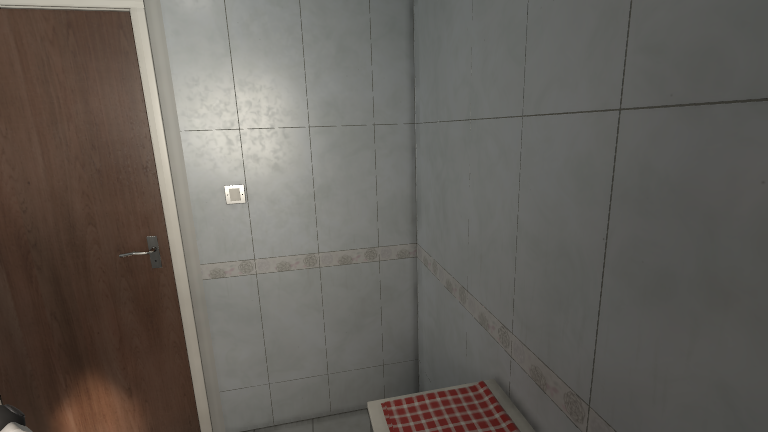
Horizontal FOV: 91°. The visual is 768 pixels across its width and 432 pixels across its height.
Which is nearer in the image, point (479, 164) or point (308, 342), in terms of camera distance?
point (479, 164)

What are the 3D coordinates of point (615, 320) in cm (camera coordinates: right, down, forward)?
(43.2, 19.5, 70.4)

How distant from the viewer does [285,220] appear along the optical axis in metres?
1.778

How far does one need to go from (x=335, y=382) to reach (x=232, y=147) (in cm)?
130.9

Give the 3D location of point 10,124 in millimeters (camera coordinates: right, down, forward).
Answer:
(-1462, -358, 1478)

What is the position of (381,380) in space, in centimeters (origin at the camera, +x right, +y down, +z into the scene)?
(-1.4, 90.5, 207.8)

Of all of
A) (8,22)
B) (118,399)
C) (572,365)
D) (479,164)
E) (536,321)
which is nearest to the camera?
(572,365)

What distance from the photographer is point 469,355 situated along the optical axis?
139.2 centimetres

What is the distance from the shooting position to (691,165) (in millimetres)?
544

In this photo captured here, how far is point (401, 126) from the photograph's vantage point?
1801 mm

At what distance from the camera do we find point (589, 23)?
2.321ft

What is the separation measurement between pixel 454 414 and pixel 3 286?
6.228 feet

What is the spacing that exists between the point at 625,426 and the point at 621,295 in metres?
0.248

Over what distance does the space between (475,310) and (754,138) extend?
953 millimetres

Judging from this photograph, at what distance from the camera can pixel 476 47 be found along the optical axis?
3.767ft

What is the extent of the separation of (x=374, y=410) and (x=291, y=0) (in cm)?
159.1

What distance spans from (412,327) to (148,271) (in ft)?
4.312

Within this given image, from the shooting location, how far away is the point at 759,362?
0.480m

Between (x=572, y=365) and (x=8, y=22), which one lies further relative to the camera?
(x=8, y=22)

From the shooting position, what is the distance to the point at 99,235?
1630mm

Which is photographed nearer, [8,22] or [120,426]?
[8,22]

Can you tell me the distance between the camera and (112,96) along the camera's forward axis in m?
1.531

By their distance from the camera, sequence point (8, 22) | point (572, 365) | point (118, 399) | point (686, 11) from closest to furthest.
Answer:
point (686, 11)
point (572, 365)
point (8, 22)
point (118, 399)
